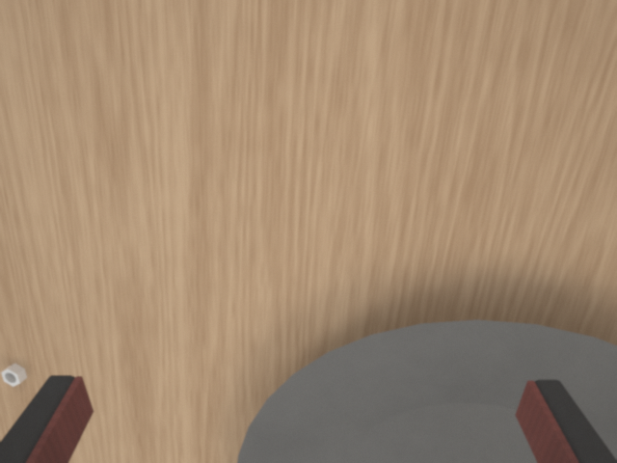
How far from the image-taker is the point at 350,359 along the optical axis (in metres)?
0.173

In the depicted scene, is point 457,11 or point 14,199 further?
point 14,199

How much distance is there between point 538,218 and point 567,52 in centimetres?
5.3

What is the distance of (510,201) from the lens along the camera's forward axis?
0.509 ft

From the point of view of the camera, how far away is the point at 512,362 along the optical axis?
163 mm

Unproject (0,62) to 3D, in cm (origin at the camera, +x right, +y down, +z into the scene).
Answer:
(-12.0, -6.6, 17.5)

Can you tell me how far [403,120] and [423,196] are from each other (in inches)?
1.10

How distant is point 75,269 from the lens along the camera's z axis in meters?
0.204

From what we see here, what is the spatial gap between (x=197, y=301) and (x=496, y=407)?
5.16 inches

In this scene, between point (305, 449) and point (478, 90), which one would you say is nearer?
point (478, 90)

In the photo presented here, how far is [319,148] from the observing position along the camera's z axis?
0.532 ft

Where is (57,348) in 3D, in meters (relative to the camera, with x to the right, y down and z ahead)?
(-0.125, 0.058, 0.224)

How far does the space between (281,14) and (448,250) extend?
101 millimetres

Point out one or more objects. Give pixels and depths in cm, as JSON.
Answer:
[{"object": "nut", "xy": [13, 374], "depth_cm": 23.0}]

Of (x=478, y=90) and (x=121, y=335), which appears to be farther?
(x=121, y=335)

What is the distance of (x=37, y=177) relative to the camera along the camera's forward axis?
19.1 centimetres

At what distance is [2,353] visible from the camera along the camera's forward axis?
234 mm

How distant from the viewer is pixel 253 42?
0.504 feet
